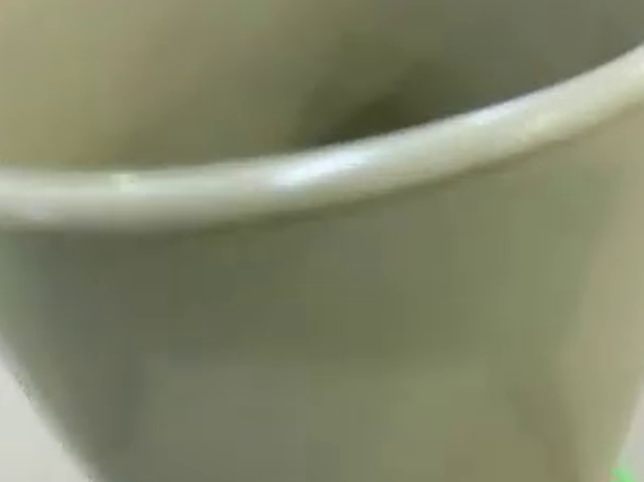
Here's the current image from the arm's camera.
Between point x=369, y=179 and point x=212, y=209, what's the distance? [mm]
9

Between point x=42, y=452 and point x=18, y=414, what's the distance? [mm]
23

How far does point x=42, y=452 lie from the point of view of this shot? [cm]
24.1

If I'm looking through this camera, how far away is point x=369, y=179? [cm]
4.5

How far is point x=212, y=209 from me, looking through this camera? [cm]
4.6

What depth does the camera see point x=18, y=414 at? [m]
0.256

